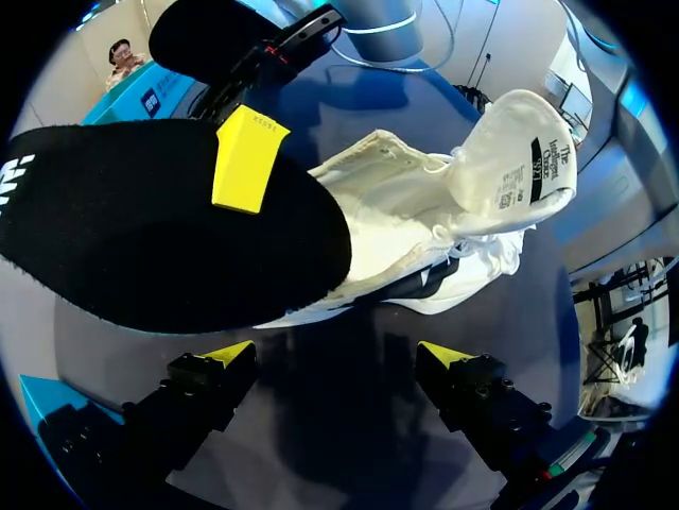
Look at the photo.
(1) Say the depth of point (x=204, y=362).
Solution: around 6.4 cm
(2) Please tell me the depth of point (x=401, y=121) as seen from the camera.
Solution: around 28.1 cm
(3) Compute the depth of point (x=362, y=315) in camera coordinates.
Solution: around 18.8 cm
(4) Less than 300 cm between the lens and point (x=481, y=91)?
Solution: yes
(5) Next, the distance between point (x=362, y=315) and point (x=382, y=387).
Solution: around 6.7 cm
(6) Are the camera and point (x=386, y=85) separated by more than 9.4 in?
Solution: yes
